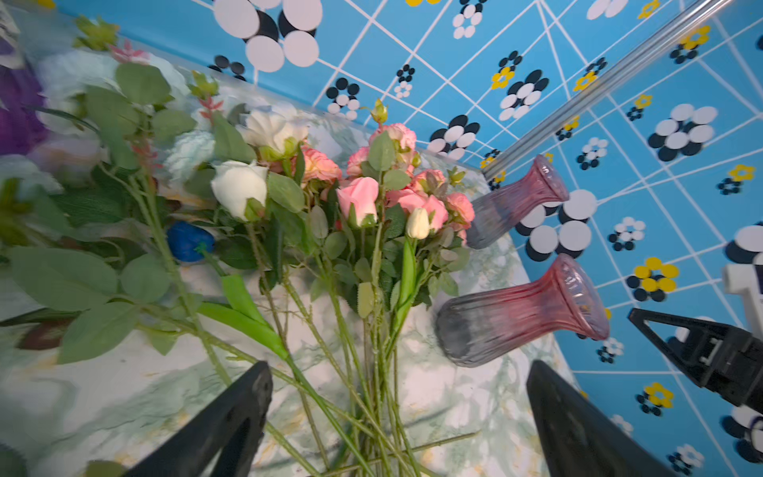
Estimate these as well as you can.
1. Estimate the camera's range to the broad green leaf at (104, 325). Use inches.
7.4 inches
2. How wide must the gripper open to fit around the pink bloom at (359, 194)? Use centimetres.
4.9 centimetres
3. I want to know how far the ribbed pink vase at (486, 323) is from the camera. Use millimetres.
399 millimetres
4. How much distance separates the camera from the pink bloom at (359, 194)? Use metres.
0.336 metres
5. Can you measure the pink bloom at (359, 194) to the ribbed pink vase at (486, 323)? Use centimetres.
26.0 centimetres
